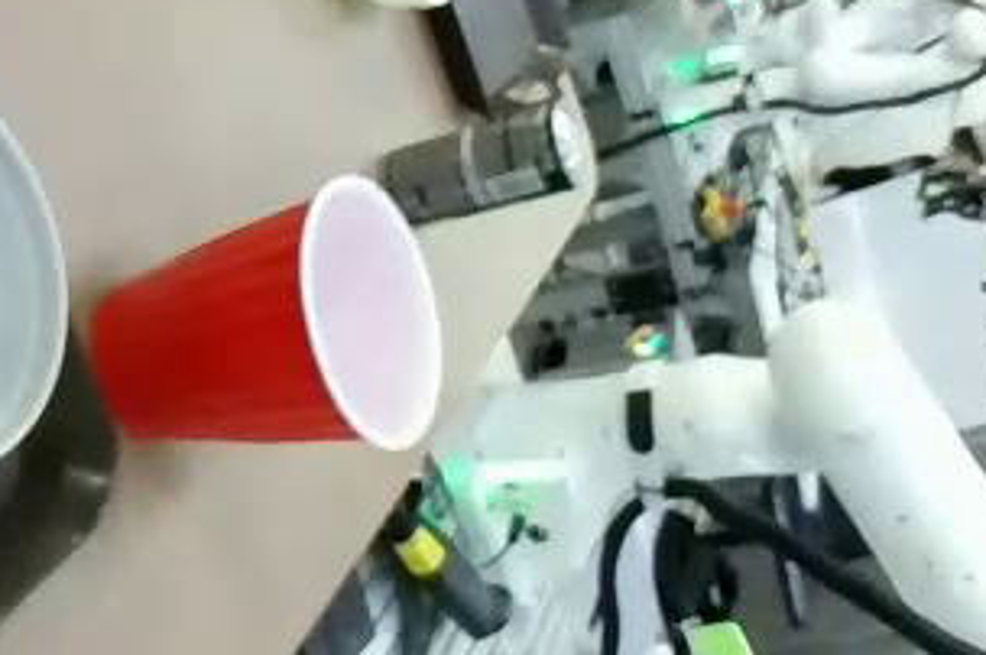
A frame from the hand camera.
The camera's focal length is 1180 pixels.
<question>If a hook dragged the red cup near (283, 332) horizontally until it reached the nearer side edge of the picture, would it move left or right?</question>
<answer>left</answer>
<question>Which direction of camera yaw, right or left, would take the red cup farther from the middle of the image?</question>
<answer>right</answer>
